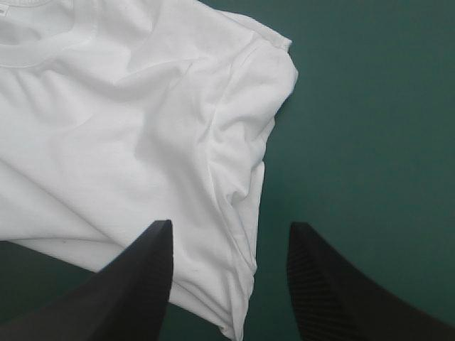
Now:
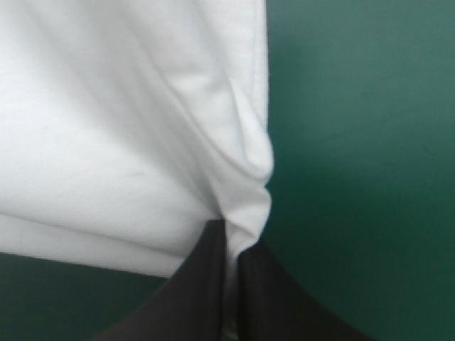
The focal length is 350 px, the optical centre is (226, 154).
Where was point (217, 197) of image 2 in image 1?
[239, 283]
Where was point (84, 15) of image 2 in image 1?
[207, 209]
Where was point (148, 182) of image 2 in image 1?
[214, 272]
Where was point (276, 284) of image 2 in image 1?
on the gripper
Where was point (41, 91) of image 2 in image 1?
[184, 230]
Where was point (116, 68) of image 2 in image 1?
[213, 228]
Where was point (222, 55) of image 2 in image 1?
[251, 232]
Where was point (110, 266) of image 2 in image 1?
[188, 306]
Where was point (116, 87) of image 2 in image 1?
[211, 234]
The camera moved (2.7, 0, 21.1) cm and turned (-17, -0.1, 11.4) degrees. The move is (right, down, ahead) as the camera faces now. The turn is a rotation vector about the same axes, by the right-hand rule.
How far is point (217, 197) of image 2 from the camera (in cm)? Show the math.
In image 1: (239, 283)
Lens distortion: small
Without the rotation = (239, 283) rotated by (17, 0.1, -11.4) degrees = (253, 170)
Shift in x = 253 − 217 = 36 px
Pixels from centre = 253 − 226 = 27 px
Depth = (focal length × move right − pixels from centre × move ahead) ÷ shift = (350 × 2.7 − 27 × 21.1) ÷ 36 = (945 − 569.7) ÷ 36 = 375.3 ÷ 36 = 10.4 cm
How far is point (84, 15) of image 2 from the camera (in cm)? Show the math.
In image 1: (207, 209)
Lens distortion: small
Without the rotation = (207, 209) rotated by (17, 0.1, -11.4) degrees = (209, 108)
Shift in x = 209 − 84 = 125 px
Pixels from centre = 209 − 226 = -17 px
Depth = (focal length × move right − pixels from centre × move ahead) ÷ shift = (350 × 2.7 − (-17) × 21.1) ÷ 125 = (945 − (-358.7)) ÷ 125 = 1303.7 ÷ 125 = 10.4 cm
